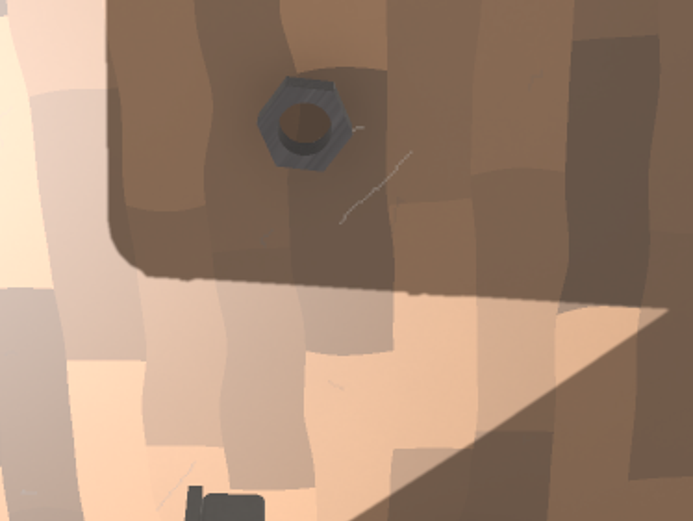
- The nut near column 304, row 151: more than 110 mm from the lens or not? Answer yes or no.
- yes
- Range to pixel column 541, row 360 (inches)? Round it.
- It's roughly 7 in from the lens.
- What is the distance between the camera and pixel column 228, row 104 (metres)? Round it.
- Its depth is about 0.17 m.
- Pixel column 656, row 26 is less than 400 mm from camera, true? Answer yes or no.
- yes
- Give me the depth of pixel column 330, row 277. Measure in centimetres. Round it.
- Its depth is about 18 cm.
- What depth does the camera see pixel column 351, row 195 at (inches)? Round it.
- It's about 7 in away.
